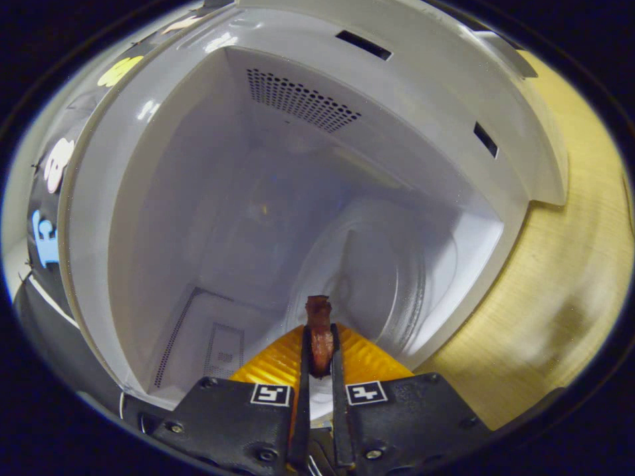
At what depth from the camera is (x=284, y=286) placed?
1.019 feet

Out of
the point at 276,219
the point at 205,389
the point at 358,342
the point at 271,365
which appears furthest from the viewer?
the point at 276,219

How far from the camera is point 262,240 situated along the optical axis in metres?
0.296

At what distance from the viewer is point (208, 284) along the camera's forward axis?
279 millimetres

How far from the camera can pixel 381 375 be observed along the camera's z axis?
0.236ft

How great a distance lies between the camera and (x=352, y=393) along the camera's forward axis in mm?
57

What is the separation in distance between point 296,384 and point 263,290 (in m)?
0.249

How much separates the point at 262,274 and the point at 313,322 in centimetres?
20.6

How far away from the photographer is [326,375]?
87 millimetres

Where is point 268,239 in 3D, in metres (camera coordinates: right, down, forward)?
(-0.070, 0.003, 0.297)

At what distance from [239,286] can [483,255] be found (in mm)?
300

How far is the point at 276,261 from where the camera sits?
1.003ft

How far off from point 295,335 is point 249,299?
21.2 centimetres

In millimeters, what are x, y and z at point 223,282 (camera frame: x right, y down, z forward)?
(-140, 75, 287)

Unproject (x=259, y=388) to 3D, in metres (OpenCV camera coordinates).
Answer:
(-0.021, 0.064, 0.059)

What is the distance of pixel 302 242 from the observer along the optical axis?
0.306 metres

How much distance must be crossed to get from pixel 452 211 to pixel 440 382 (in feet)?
0.416

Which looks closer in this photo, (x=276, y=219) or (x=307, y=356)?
(x=307, y=356)

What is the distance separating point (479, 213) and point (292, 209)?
23.2 cm

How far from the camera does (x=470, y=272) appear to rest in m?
0.108

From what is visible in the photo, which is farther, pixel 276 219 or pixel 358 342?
pixel 276 219

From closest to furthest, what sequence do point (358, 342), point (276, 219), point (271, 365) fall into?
point (271, 365) < point (358, 342) < point (276, 219)
